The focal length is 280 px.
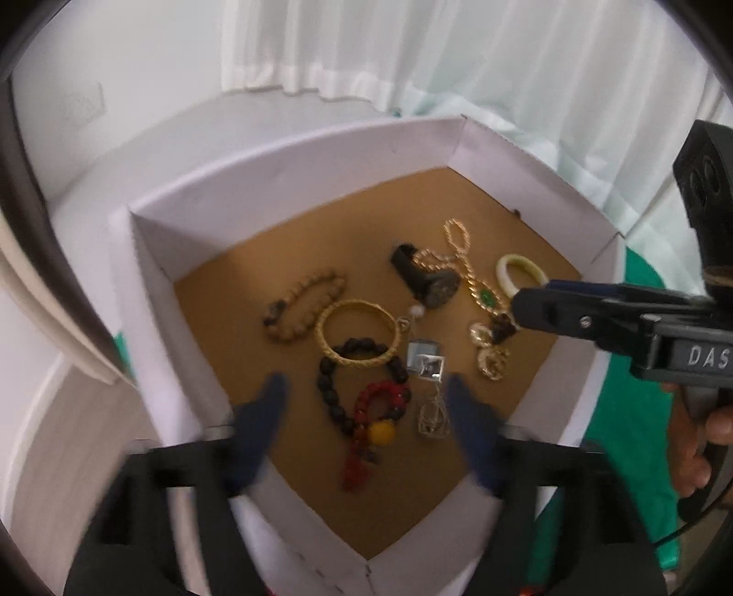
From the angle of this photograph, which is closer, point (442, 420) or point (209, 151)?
point (442, 420)

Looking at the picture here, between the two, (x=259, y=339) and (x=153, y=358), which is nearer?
(x=153, y=358)

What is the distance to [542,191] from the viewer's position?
0.325m

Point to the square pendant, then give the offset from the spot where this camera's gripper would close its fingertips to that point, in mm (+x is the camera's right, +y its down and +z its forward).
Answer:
[426,362], offset (52, 13, 95)

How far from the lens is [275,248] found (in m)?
0.267

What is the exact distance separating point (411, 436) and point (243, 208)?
24.1 centimetres

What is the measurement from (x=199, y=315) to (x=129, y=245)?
0.099 m

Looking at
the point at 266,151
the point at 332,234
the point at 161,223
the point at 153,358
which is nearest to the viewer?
the point at 153,358

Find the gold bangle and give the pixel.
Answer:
(360, 337)

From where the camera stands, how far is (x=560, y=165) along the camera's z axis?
46.4cm

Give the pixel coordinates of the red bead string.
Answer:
(374, 413)

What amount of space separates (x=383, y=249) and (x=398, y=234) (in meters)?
0.031

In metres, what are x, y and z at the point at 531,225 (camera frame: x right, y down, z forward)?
(0.254, -0.121, 0.366)

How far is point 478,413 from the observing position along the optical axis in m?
0.082

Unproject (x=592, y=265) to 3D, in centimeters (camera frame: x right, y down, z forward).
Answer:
(33.1, -5.7, 31.0)

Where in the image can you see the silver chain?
(431, 413)

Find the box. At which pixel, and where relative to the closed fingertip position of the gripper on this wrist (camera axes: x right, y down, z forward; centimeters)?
(293,179), offset (-6.9, -15.7, 12.3)

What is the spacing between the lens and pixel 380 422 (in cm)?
18.2

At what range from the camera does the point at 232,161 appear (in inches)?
7.61

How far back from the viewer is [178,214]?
187mm

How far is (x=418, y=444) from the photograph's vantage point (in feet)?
0.620

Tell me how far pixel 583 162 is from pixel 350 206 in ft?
1.677
